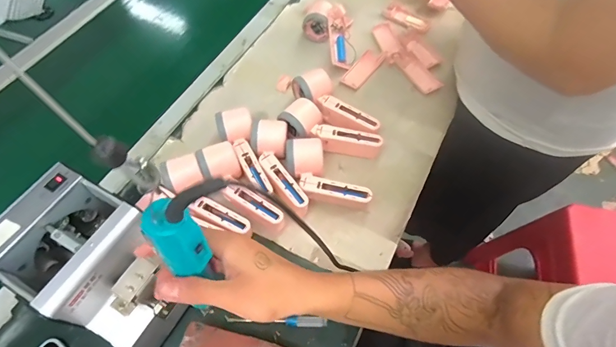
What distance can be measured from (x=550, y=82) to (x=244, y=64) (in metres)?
0.493

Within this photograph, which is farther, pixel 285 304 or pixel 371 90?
pixel 371 90

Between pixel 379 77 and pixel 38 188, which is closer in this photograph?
pixel 38 188

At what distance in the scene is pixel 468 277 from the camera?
1.258ft

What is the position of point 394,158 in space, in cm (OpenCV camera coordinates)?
(13.9, -2.4, 56.7)

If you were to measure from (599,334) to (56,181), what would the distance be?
522 mm

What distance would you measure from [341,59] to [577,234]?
0.667 metres

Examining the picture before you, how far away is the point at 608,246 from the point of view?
767mm

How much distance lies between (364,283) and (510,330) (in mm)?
168

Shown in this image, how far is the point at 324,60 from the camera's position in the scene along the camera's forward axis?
2.201 ft

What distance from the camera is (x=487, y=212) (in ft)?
2.608

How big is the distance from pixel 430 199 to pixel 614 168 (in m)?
1.154

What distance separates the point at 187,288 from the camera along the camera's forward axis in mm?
292

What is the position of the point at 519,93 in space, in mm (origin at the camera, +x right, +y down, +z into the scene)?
(302, -113, 503)

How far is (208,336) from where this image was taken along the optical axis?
0.403m

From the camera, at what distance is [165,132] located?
58.4cm

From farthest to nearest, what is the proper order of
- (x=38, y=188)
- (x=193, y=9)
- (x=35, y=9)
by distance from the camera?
(x=193, y=9) > (x=35, y=9) > (x=38, y=188)

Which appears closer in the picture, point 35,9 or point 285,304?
point 285,304

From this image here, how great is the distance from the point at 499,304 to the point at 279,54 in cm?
56.6

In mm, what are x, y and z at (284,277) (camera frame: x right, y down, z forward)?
(-22, 95, 314)

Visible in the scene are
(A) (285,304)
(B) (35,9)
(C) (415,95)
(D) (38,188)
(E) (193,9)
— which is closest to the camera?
(A) (285,304)

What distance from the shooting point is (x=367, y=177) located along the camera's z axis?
54.7 centimetres

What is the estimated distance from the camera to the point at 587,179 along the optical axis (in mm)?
1450
